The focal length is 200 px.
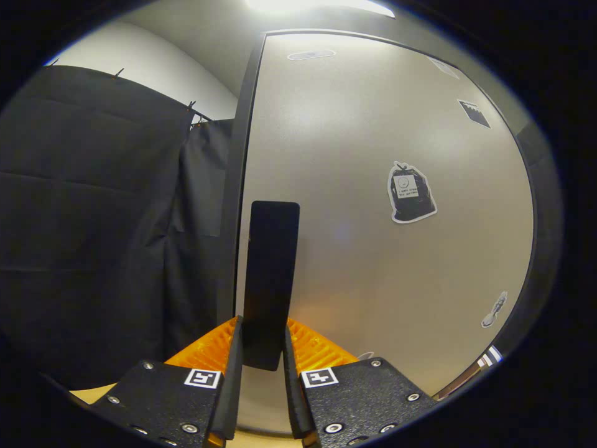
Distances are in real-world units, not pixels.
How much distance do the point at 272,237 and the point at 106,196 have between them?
0.581m

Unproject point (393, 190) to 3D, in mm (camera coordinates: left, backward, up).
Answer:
(-79, -148, 30)

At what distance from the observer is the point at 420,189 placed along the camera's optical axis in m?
0.144

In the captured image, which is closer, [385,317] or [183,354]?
[183,354]

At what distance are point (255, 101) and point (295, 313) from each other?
0.774 feet

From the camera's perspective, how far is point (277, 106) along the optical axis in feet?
0.545

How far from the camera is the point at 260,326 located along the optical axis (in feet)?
0.366

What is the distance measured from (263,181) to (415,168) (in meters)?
0.134

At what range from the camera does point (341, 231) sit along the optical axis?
0.501 ft

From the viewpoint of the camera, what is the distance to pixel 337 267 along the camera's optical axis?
152 mm

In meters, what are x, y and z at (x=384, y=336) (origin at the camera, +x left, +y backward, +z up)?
(-0.083, -0.142, -0.111)

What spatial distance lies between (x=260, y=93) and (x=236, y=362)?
258 mm

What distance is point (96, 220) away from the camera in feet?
1.077

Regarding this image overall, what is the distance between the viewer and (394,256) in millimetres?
146

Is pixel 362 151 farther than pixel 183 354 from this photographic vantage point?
Yes

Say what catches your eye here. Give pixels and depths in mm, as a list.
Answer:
- closed cabinet door [378, 261]: 147 mm
- black handle [269, 280]: 112 mm

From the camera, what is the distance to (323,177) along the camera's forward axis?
0.514ft
